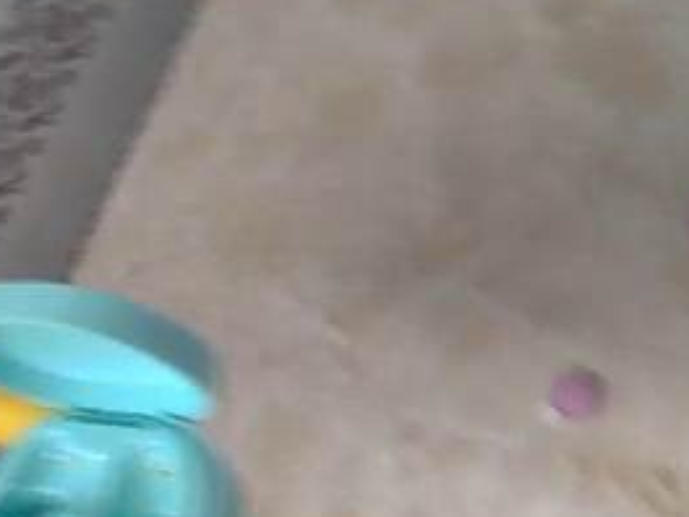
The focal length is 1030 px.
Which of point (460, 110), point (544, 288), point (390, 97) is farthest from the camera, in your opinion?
point (390, 97)

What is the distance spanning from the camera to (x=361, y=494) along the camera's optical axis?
490 mm

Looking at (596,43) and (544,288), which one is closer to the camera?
(544,288)

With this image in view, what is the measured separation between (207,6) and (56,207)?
0.197 m

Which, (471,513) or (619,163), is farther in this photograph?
(619,163)

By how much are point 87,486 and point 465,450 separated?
293mm

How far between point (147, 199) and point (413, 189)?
251 mm

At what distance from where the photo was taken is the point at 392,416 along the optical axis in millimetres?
499

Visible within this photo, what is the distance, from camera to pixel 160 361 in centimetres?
17.1

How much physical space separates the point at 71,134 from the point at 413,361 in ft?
1.417

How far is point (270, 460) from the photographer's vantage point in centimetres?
54.1

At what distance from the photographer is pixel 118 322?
6.74 inches

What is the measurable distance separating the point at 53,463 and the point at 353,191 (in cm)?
40.5

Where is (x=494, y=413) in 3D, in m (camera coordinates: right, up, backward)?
(0.068, -0.070, -0.460)

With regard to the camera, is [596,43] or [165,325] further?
[596,43]

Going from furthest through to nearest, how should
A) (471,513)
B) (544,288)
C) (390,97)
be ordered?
(390,97)
(544,288)
(471,513)

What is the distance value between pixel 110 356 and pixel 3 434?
5.1 cm

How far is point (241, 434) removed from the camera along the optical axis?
56.5cm

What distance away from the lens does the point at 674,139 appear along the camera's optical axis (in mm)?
463

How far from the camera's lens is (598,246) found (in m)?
0.464

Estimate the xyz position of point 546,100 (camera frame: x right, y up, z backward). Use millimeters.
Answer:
(101, 78, -526)

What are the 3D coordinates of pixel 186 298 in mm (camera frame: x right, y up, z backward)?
(-101, -27, -655)

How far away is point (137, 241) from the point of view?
0.725 metres
